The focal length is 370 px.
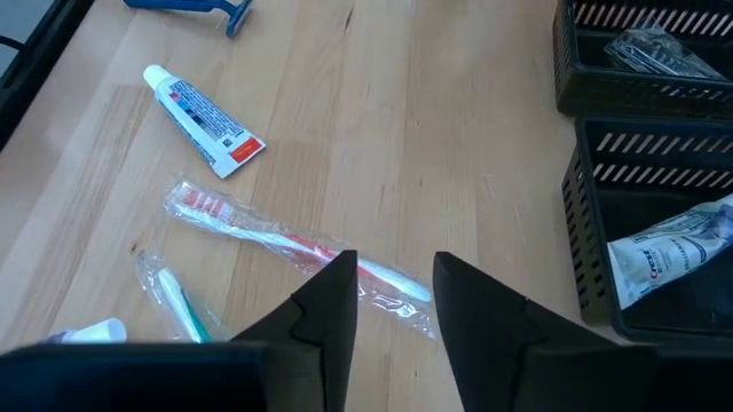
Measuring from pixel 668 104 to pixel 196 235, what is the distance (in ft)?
0.989

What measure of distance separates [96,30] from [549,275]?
39.1 centimetres

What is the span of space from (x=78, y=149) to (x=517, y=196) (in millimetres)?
297

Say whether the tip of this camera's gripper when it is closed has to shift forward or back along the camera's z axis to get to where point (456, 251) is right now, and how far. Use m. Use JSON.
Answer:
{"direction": "forward", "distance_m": 0.107}

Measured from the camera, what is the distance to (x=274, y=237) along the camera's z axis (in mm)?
214

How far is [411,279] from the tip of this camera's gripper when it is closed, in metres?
0.100

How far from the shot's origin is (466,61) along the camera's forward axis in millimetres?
281

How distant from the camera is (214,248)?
0.221 m

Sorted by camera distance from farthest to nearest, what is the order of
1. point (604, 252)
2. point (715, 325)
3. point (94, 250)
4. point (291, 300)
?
1. point (94, 250)
2. point (715, 325)
3. point (604, 252)
4. point (291, 300)

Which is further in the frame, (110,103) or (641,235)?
(110,103)

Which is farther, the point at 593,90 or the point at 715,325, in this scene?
the point at 593,90

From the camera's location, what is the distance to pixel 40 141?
260 millimetres

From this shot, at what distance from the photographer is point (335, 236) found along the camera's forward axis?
222 mm

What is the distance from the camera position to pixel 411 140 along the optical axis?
9.87 inches

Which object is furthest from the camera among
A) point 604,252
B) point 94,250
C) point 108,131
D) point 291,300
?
point 108,131

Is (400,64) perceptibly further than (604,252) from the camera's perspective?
Yes

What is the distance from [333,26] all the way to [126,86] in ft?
0.546

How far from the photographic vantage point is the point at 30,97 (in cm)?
28.0

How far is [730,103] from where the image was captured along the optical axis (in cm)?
21.9

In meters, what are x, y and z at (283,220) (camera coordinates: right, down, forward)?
(-0.050, 0.010, 0.227)

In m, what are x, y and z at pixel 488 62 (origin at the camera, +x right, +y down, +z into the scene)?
(0.093, -0.108, 0.280)

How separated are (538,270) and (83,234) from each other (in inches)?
10.80

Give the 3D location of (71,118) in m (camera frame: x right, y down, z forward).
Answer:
(-0.214, -0.062, 0.267)

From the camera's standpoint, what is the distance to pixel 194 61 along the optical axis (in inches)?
11.37

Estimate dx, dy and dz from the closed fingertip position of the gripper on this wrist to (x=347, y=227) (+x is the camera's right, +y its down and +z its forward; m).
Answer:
(-0.021, -0.005, 0.115)

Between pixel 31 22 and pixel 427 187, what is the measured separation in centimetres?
35.7

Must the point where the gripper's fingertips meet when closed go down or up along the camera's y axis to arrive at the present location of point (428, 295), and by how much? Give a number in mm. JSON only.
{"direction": "down", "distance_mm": 31}
